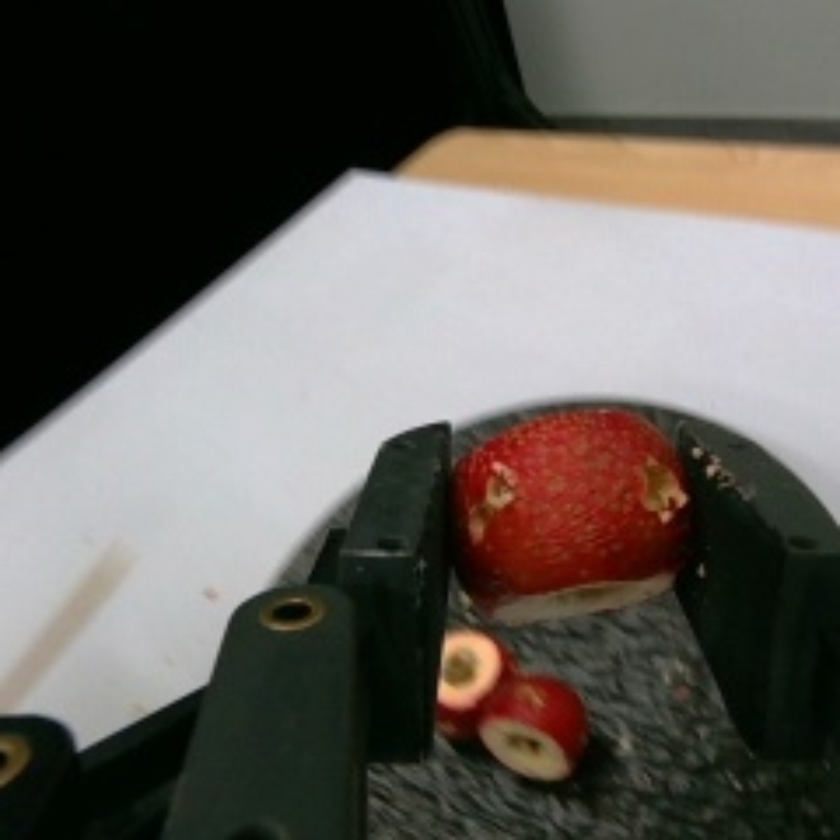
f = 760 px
Ignore everything else; how wide is the fruit located at (x=568, y=488)? Report lengths in centimeters. Reply in plain English. -> From the image, the width of the fruit located at (x=568, y=488) is estimated at 2.7 centimetres.
